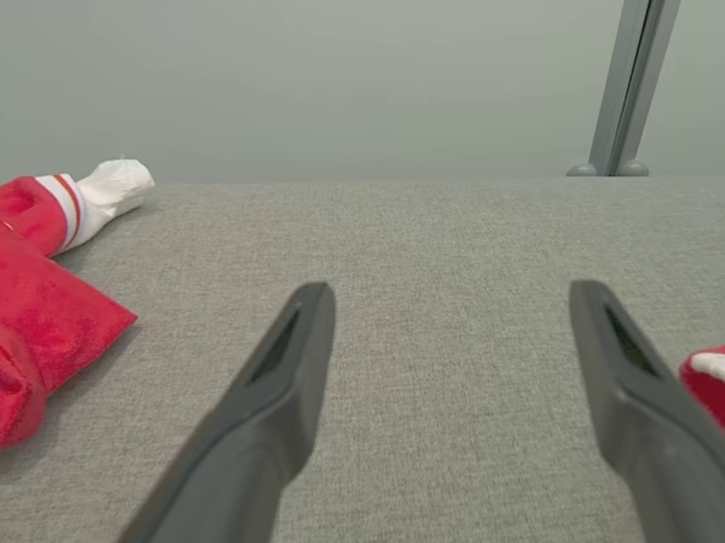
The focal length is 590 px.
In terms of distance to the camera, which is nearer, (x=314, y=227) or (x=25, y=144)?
(x=314, y=227)

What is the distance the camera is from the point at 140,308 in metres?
0.289

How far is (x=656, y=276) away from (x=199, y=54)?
514 mm

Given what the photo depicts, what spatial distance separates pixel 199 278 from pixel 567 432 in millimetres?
189

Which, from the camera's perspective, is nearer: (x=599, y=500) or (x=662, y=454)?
(x=662, y=454)

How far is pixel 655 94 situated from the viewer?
66.3 cm

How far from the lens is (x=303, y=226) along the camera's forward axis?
356 mm

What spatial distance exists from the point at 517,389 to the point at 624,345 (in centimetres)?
15.1

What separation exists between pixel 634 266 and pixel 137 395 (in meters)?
0.243

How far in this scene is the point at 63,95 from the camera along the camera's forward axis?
0.653m

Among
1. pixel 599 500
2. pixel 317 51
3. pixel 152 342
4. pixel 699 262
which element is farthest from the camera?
pixel 317 51

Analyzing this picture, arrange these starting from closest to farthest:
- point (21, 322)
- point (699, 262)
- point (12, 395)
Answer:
point (12, 395) < point (21, 322) < point (699, 262)

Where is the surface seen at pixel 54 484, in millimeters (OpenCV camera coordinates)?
(-100, 70, 213)

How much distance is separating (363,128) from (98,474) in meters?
0.525

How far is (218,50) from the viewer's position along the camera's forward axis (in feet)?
2.062

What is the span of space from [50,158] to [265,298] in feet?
1.684

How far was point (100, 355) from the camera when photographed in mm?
263

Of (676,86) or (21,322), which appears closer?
(21,322)

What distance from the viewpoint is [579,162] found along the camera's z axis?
0.707 metres

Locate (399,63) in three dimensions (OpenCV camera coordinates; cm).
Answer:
(4.0, -22.4, 63.5)

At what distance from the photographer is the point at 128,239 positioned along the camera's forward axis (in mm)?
347

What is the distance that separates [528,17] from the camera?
1.986 feet

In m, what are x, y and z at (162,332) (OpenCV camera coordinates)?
(-0.084, 0.026, 0.272)
